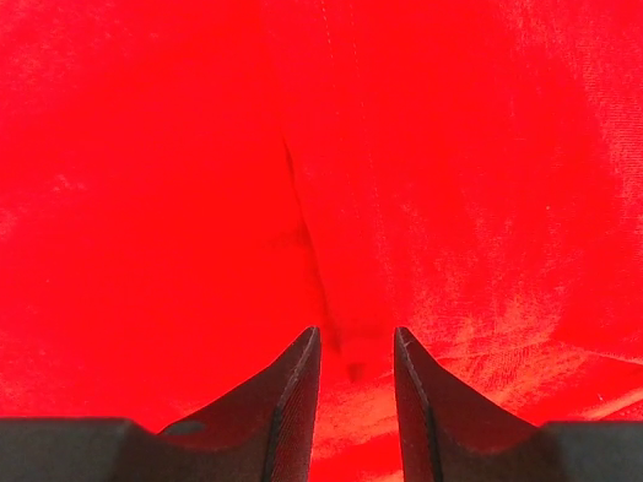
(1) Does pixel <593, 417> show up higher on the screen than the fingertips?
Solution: No.
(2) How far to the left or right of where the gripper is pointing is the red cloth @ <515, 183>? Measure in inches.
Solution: Right by 1.8in.
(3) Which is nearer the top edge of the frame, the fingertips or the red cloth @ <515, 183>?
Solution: The red cloth @ <515, 183>.
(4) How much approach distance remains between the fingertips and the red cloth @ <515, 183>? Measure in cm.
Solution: Roughly 2.4cm.
